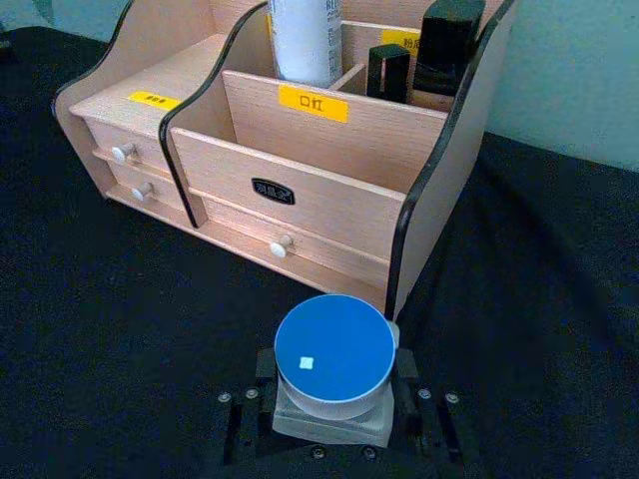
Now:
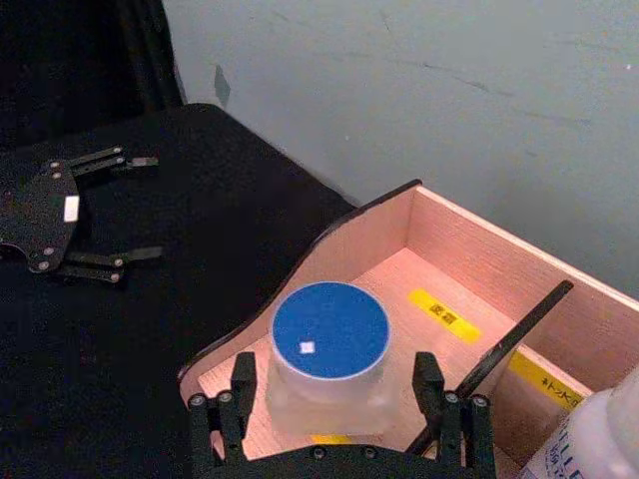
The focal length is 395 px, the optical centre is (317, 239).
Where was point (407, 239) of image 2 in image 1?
[215, 25]
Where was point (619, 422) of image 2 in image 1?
out of view
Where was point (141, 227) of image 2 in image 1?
out of view
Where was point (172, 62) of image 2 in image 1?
out of view
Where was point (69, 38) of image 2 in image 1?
out of view
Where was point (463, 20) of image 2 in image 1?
out of view
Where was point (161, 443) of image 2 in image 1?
[63, 209]
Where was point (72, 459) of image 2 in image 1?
out of view
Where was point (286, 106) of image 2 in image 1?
out of view
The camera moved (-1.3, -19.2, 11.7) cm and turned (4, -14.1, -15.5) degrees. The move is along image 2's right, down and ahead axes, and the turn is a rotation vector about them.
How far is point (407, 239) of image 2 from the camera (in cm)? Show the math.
Same point in image 1: (215, 25)
Lens distortion: small
Without the rotation = (215, 25) rotated by (-4, 14.1, 15.5) degrees = (369, 56)
Parallax in y = 56 - 239 = -183 px
Pixels from centre = 56 - 239 = -183 px
Depth = (focal length · move down - pixels from centre · move ahead) / parallax = (395 · (-19.2) - (-183) · 11.7) / (-183) = (-7584 - (-2141.1)) / (-183) = -5442.9 / (-183) = 29.7 cm
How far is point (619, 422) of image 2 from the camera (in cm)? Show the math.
Same point in image 1: out of view, so can't triangulate
Estimated depth ≈ 10.9 cm
